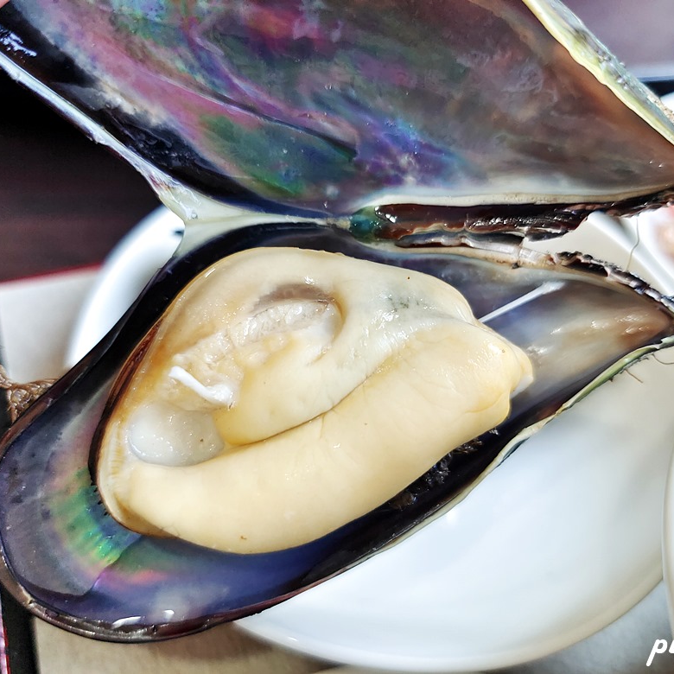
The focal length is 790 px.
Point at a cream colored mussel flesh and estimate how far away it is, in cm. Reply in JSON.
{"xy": [298, 399], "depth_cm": 12.4}
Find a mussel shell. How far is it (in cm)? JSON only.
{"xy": [213, 583], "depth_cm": 11.7}
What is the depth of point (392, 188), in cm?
13.7
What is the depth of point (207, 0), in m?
0.123
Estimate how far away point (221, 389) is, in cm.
12.3
